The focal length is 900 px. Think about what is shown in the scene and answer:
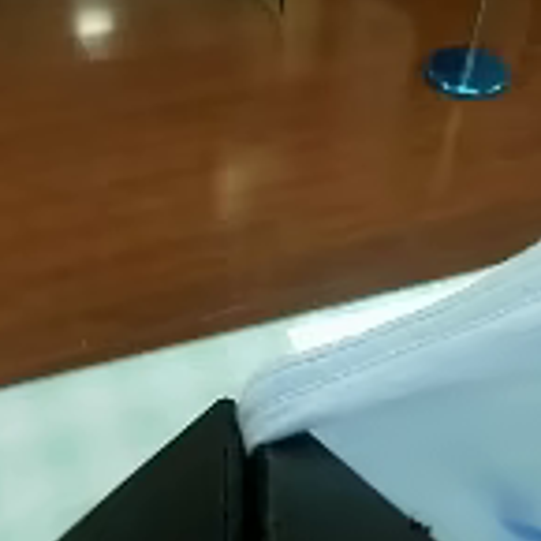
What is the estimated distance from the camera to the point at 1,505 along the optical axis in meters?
0.744

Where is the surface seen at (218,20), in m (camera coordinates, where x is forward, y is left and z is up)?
(1.416, 0.082, 0.392)

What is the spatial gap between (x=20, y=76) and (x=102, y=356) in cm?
55.0

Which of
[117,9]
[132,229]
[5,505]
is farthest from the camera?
[117,9]

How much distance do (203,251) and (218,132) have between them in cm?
24.1

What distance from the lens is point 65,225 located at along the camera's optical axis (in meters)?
1.038

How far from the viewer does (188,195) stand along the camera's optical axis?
42.87 inches

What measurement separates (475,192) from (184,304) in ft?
1.332

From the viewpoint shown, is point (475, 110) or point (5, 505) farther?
point (475, 110)

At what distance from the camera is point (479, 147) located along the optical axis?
1.189 metres

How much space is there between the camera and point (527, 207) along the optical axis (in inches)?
43.35

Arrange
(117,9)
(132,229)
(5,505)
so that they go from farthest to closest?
(117,9)
(132,229)
(5,505)

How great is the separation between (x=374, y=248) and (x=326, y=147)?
19.9 centimetres

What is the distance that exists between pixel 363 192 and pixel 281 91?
24.6 centimetres

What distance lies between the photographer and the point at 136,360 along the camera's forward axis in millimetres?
856

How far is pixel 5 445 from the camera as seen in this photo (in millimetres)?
782

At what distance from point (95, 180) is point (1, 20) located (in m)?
0.430

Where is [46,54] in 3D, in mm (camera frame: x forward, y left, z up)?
(1315, 327, 317)

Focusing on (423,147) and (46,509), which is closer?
(46,509)

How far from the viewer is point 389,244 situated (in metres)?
1.040

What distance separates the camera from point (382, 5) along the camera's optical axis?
146.9cm

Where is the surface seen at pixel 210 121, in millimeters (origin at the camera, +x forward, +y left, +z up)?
(1210, 80, 201)

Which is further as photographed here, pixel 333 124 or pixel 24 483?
pixel 333 124
